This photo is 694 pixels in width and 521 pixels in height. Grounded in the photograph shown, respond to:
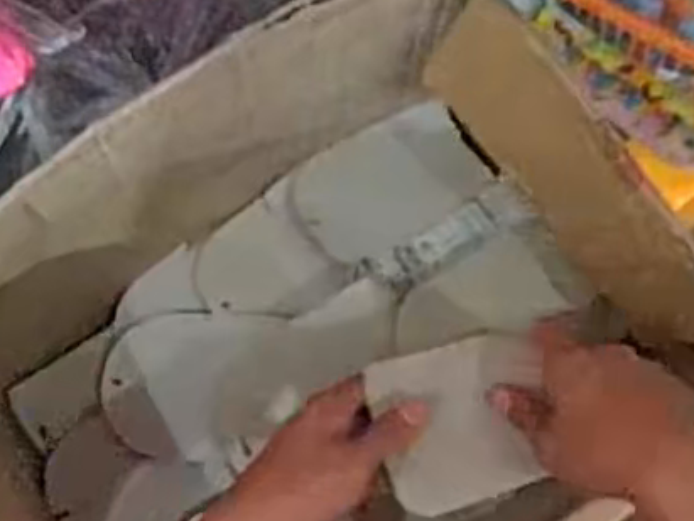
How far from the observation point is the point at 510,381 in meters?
0.646

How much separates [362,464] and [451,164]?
0.395 m

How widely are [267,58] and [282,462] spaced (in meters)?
0.269

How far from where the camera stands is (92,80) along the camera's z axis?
95.0 cm

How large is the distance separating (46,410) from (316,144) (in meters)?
0.326

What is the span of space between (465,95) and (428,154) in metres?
0.167

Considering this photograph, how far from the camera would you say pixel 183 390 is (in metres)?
0.839

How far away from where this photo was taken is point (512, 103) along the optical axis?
2.317ft

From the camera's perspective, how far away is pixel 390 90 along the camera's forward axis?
33.16 inches

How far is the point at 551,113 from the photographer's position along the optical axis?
0.672 metres

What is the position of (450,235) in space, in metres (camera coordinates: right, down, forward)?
(0.084, -0.020, 0.901)

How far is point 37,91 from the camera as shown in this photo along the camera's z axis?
0.917 metres

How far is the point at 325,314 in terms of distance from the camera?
0.800m

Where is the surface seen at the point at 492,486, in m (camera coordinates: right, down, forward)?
(0.084, 0.131, 0.624)

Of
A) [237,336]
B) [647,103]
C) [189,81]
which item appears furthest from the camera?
[647,103]

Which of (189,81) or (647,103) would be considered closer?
(189,81)

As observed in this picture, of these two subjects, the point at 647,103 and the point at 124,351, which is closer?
the point at 124,351

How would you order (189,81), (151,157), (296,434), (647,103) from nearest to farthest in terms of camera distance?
(296,434) → (189,81) → (151,157) → (647,103)

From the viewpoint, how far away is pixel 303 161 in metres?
0.904

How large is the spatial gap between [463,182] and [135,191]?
0.954ft

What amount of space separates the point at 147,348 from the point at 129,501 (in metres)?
0.126

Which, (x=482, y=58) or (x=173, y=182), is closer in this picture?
(x=482, y=58)

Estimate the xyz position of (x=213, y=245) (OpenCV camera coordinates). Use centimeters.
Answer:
(-11.5, -1.3, 91.5)
